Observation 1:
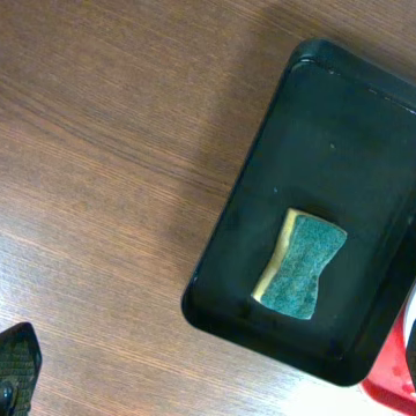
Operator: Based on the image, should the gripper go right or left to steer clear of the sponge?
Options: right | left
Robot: left
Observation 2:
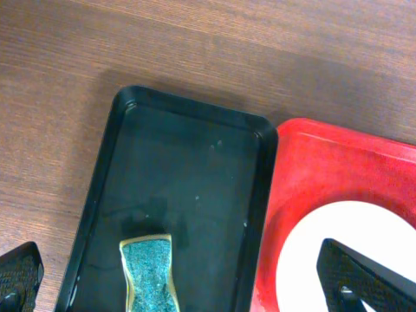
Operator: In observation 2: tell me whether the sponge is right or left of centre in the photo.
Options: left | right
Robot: left
